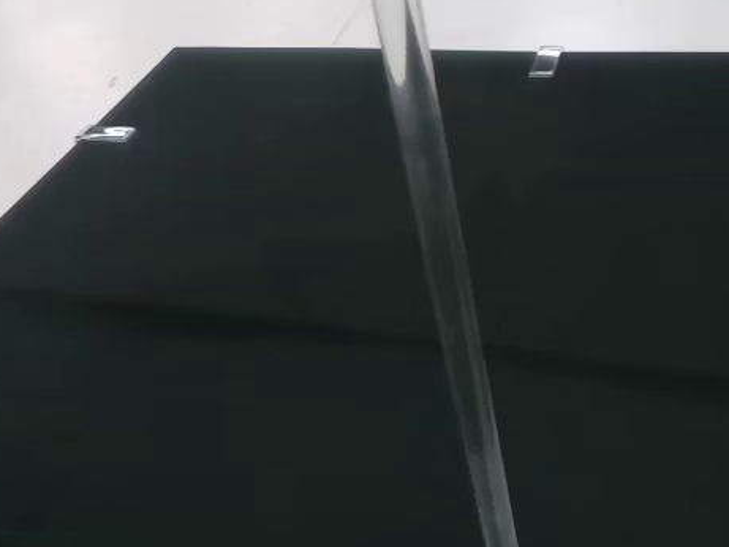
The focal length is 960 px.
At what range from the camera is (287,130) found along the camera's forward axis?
745 mm

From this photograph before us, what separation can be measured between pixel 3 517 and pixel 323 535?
163mm

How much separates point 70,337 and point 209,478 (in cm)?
15.7

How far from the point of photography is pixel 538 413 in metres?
0.48

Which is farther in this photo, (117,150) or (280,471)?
(117,150)

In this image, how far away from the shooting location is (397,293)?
57.2cm

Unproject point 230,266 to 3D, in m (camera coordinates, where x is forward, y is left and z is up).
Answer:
(0.617, 0.086, 0.005)

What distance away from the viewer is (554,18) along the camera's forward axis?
6.637ft

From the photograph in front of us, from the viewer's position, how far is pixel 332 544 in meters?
0.44

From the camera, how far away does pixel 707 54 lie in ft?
2.42

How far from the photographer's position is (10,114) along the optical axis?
2491 millimetres

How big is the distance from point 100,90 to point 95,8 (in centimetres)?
56.6

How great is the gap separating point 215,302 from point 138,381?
0.236 ft

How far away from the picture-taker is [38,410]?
541 millimetres

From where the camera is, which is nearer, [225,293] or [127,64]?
[225,293]

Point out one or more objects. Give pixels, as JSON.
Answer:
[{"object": "rod", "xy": [435, 241]}]

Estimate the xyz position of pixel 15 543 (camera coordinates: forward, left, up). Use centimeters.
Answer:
(47.1, 16.7, -12.9)

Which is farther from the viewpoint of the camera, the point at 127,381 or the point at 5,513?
the point at 127,381
